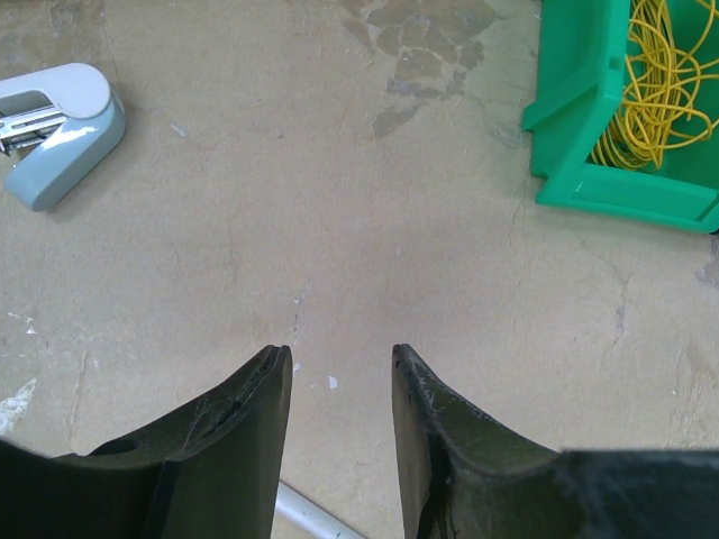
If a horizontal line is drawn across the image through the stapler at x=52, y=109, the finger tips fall below it.
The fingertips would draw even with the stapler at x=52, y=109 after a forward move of 12.2 cm.
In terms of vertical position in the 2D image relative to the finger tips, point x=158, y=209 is further up.
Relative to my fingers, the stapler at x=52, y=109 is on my left.
